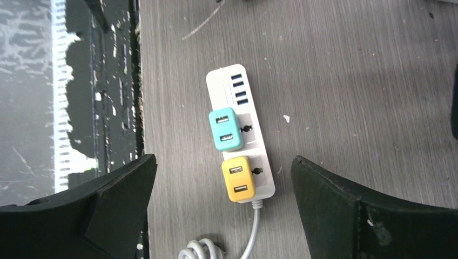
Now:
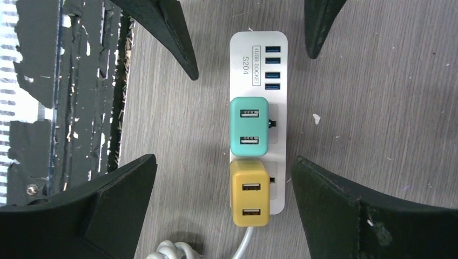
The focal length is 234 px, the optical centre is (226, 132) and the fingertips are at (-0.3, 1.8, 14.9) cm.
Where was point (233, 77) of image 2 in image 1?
[213, 102]
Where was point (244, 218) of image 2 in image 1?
[237, 195]
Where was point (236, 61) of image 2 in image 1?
[212, 91]
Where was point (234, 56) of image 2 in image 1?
[210, 88]
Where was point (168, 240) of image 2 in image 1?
[193, 240]
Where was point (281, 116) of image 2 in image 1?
[254, 120]
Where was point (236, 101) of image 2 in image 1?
[211, 114]
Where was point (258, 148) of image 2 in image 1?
[234, 141]
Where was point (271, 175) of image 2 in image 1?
[257, 165]
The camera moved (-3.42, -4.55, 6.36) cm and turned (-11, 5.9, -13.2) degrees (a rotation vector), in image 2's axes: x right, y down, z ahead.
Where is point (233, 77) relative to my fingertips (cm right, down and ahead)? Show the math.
Same point in image 1: (213, 102)
Lens distortion: small
With the camera's turn undone = (213, 102) rotated by (11, -5.9, 13.2) degrees = (201, 49)
Disparity in x = 201 - 233 = -32 px
Pixels from centre = 201 - 226 = -25 px
Depth = (focal length * move right - pixels from centre * move ahead) / disparity = (234 * (-3.42) - (-25) * 6.36) / (-32) = (-800.28 - (-159)) / (-32) = -641.28 / (-32) = 20.0 cm
Right of the camera = (x - centre x) * depth / focal length = (233 - 226) * 20.0 / 234 = 0.6 cm
Down from the camera = (y - centre y) * depth / focal length = (77 - 132) * 20.0 / 234 = -4.7 cm
From the fingertips = (right, down, depth) - fingertips = (0.6, -4.7, 20.0) - (-0.3, 1.8, 14.9) = (0.9, -6.5, 5.1) cm
Between the fingers? no
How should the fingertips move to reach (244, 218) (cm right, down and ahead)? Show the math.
Same point in image 1: (237, 195)
Lens distortion: small
With the camera's turn undone = (237, 195) rotated by (11, -5.9, 13.2) degrees = (204, 147)
Disparity in y = 147 - 218 = -71 px
Pixels from centre = 147 - 132 = 15 px
Depth = (focal length * move down - pixels from centre * move ahead) / disparity = (234 * (-4.55) - 15 * 6.36) / (-71) = (-1064.7 - 95.4) / (-71) = -1160.1 / (-71) = 16.3 cm
Right of the camera = (x - centre x) * depth / focal length = (244 - 226) * 16.3 / 234 = 1.3 cm
Down from the camera = (y - centre y) * depth / focal length = (218 - 132) * 16.3 / 234 = 6.0 cm
From the fingertips = (right, down, depth) - fingertips = (1.3, 6.0, 16.3) - (-0.3, 1.8, 14.9) = (1.6, 4.2, 1.4) cm
Between the fingers? no
